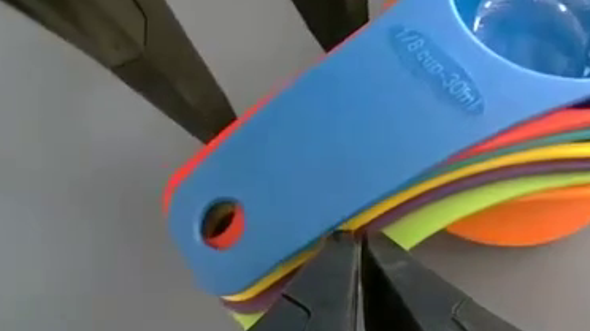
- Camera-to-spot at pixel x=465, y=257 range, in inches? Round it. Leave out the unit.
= 6
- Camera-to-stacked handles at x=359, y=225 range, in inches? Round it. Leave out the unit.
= 4
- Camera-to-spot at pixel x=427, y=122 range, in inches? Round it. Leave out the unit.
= 4
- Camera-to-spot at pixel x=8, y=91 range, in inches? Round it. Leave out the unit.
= 8
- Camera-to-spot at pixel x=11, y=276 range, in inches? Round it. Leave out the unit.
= 7
